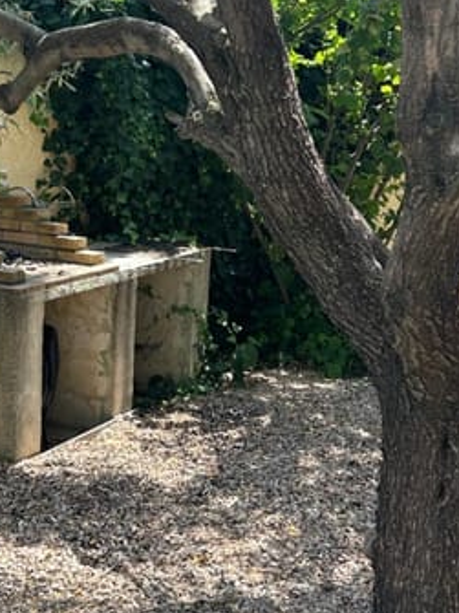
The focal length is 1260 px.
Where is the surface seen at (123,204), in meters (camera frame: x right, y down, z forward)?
(-0.81, -0.78, 9.60)

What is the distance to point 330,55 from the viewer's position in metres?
10.1

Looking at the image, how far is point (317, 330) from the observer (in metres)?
10.4

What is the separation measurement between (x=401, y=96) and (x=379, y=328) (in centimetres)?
73

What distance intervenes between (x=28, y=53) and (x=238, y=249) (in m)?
5.99

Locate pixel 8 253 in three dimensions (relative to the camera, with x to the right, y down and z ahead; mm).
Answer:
(-1465, -351, 8266)

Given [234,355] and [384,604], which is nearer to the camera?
[384,604]

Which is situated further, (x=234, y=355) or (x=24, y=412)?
(x=234, y=355)

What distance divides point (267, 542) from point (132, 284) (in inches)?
106

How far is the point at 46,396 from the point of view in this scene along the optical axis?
8558 millimetres

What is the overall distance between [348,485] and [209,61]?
3833 millimetres

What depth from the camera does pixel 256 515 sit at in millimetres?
6776

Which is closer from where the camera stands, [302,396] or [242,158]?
[242,158]

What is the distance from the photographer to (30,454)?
24.8ft

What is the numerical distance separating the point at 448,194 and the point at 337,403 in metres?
5.73

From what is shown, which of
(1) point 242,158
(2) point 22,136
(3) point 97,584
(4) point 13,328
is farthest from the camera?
(2) point 22,136

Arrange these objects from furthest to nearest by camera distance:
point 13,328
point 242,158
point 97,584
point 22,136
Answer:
point 22,136, point 13,328, point 97,584, point 242,158

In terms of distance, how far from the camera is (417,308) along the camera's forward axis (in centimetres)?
378

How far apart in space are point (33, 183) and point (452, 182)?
20.3 feet

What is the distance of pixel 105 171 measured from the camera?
376 inches

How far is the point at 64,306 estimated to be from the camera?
857 cm

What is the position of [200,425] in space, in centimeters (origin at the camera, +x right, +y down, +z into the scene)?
(-20, 81, 856)

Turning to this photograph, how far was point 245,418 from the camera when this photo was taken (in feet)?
28.7
